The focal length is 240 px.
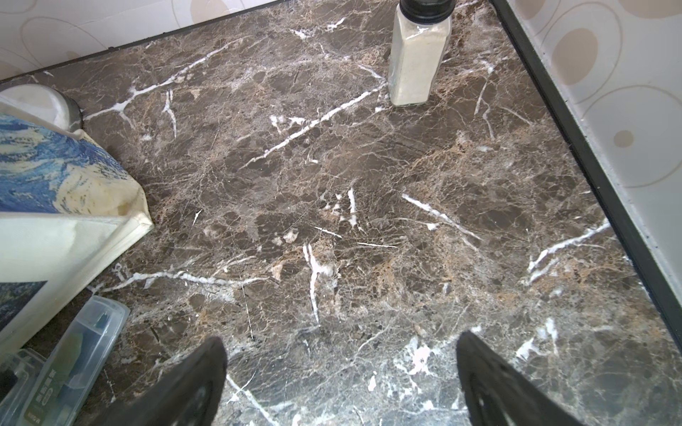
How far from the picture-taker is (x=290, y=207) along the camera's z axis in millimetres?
258

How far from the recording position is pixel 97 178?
0.236 meters

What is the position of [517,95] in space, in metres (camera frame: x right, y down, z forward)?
(0.199, -0.121, 0.267)

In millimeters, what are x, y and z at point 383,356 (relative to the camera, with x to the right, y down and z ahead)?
(39, 121, 214)

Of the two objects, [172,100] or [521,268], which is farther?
[172,100]

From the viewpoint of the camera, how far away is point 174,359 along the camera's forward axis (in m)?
0.228

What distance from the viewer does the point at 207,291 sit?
0.794 feet

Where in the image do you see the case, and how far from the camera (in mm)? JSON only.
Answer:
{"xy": [73, 361], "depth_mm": 219}

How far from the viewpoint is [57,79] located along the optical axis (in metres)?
0.336

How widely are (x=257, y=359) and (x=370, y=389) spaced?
0.347 feet

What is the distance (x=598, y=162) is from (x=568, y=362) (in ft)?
0.753

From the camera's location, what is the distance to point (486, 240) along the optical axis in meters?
0.232

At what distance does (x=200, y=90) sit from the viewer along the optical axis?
309 mm

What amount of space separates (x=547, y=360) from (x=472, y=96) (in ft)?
0.825

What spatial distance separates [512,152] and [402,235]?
0.144 metres

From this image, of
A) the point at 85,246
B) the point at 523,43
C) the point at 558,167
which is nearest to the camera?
the point at 85,246

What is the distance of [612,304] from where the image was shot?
0.685 ft

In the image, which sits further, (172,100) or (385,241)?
(172,100)
